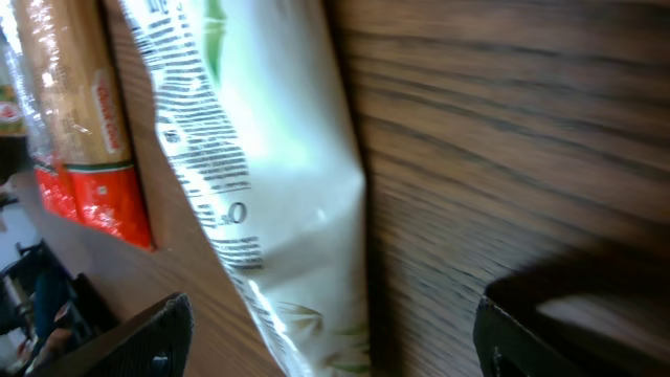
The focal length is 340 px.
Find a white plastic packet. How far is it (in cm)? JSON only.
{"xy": [254, 132], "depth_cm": 8.9}
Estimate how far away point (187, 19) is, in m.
0.079
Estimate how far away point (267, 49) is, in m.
0.083
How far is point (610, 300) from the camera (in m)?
0.075
